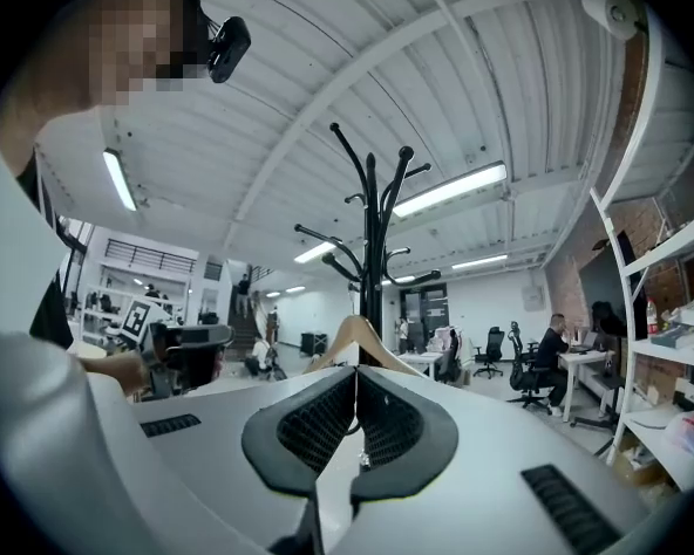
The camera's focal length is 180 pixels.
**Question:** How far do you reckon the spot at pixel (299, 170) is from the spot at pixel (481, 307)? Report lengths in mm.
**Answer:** 5155 mm

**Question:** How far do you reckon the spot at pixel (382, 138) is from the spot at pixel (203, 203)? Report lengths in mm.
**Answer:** 2711 mm

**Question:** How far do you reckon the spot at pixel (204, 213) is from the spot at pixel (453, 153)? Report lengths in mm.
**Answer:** 3666 mm

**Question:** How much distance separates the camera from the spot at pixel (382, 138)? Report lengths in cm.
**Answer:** Its depth is about 139 cm.

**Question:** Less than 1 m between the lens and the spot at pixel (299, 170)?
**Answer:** No

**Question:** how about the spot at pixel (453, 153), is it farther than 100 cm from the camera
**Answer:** Yes

